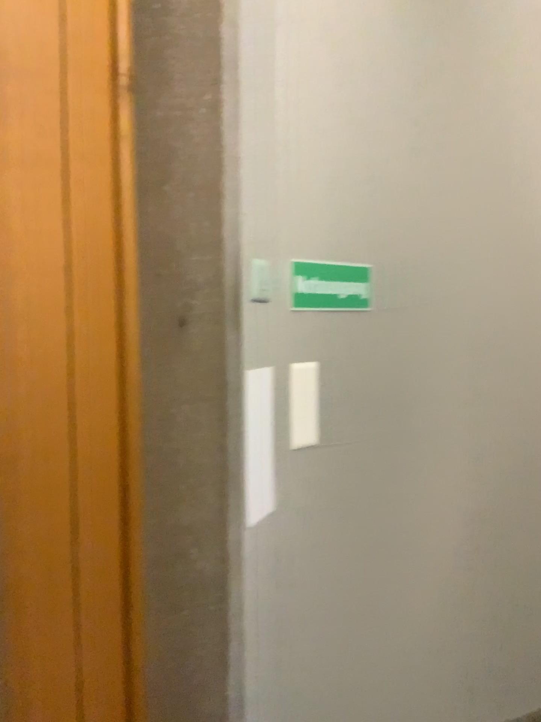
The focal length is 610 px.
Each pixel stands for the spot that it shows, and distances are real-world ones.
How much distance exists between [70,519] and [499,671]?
1.62 metres

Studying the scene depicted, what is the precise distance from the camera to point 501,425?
1854mm

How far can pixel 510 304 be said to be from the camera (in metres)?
1.82

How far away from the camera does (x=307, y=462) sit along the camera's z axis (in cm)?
147

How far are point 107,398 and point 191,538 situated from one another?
1.00 ft

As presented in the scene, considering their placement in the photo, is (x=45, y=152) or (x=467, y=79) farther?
(x=467, y=79)

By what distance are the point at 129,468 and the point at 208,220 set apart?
0.48 m

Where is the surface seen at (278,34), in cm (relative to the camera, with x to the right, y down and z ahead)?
(2, -67, 128)

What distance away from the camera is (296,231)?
1425 millimetres

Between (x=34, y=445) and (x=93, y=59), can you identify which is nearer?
(x=34, y=445)

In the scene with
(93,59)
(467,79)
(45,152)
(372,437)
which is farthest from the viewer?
(467,79)

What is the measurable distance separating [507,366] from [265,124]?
1.06 m

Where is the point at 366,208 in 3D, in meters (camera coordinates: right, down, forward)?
(0.26, -0.38, 1.61)

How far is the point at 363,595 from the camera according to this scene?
5.52 feet

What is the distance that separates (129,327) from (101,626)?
541mm

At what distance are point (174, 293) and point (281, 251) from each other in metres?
0.38

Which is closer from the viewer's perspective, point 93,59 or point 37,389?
point 37,389

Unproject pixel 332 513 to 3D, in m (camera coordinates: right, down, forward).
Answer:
(0.16, 0.41, 1.57)

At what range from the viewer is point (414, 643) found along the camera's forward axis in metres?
1.83

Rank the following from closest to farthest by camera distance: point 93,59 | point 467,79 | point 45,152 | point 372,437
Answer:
point 45,152
point 93,59
point 372,437
point 467,79

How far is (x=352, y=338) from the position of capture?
160cm

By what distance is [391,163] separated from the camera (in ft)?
5.47

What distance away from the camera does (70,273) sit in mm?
990
